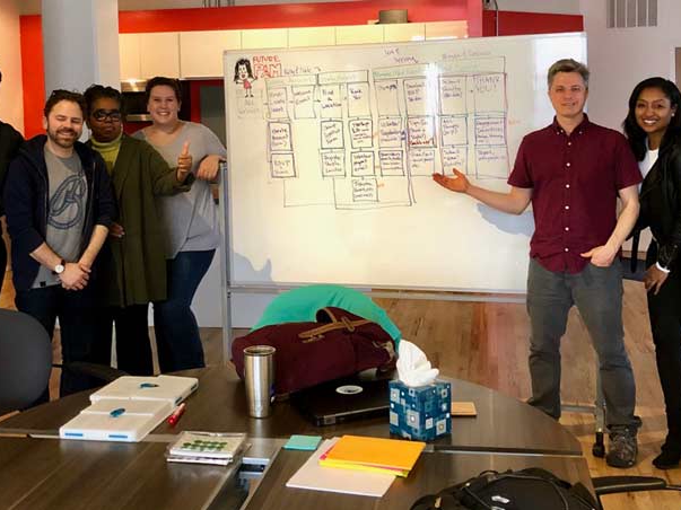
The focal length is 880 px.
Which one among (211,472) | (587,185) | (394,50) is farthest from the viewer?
(394,50)

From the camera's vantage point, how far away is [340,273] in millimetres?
4231

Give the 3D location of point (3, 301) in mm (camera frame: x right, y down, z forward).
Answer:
(-2741, 382, 7131)

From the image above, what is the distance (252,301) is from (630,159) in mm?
3224

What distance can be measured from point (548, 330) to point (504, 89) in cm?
108

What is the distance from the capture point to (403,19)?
7810 millimetres

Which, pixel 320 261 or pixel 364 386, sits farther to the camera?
pixel 320 261

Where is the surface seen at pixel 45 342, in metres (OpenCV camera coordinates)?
(-0.87, 0.26, 2.58)

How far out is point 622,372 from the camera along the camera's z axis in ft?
11.2

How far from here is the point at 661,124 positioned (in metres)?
3.32

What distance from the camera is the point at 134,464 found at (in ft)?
5.40

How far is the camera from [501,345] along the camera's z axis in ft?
18.8

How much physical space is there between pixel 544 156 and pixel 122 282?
1754 millimetres

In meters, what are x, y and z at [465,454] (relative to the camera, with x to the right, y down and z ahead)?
(0.24, 0.38, 1.69)

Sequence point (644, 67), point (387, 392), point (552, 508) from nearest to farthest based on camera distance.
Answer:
point (552, 508) → point (387, 392) → point (644, 67)

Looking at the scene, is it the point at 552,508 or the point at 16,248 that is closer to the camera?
the point at 552,508

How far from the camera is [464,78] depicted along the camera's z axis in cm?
388

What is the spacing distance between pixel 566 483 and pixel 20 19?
867 cm

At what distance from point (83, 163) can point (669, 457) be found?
2.51 m

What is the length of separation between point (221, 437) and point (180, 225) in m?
2.18

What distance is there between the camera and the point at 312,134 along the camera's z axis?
4.13m

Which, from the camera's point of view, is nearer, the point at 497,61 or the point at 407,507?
the point at 407,507

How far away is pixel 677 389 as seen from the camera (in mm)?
3389
